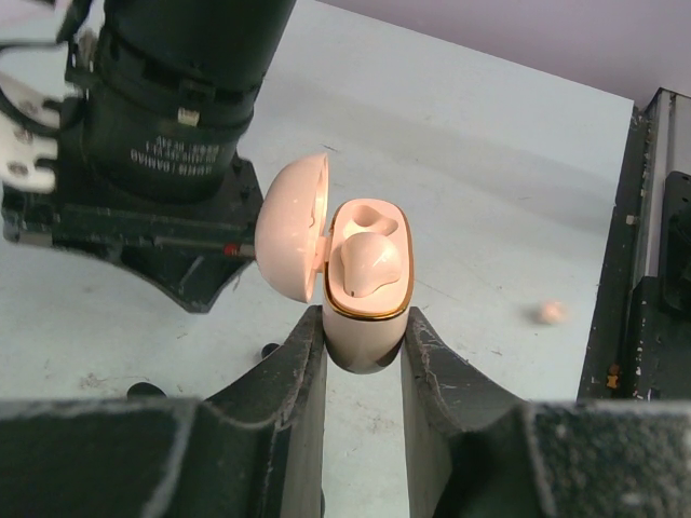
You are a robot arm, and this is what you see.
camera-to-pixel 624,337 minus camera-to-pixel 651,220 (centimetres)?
-7.2 centimetres
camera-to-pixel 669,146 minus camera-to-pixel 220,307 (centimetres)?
18.5 centimetres
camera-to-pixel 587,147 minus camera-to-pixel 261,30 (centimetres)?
33.6 centimetres
